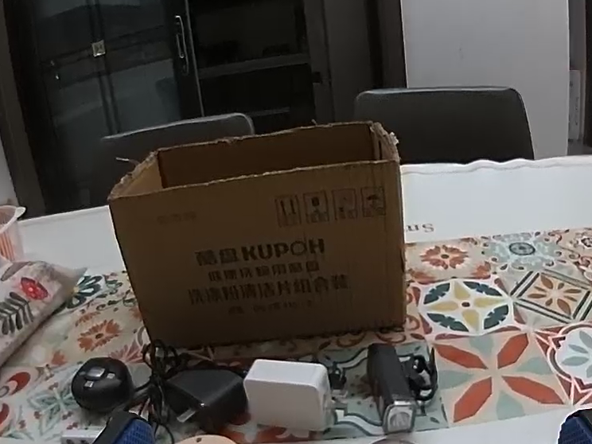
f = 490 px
**In a smallest-to-largest lineup, would putting the white charger cube at (287, 395) after the cardboard box at (256, 238) be a mistake?**
yes

**Is it a mistake to try to cover the white charger cube at (287, 395) with a cloth cut exactly to the outline of the cardboard box at (256, 238)?**
no

